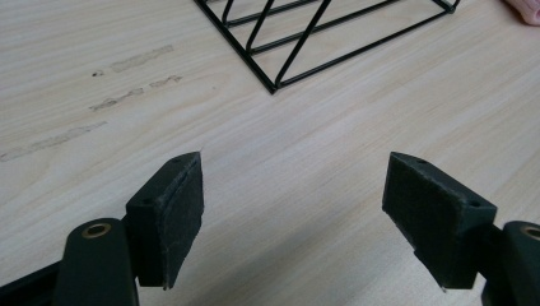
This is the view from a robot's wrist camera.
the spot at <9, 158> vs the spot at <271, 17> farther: spot at <271, 17>
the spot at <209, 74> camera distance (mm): 173
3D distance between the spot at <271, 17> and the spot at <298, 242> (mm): 163
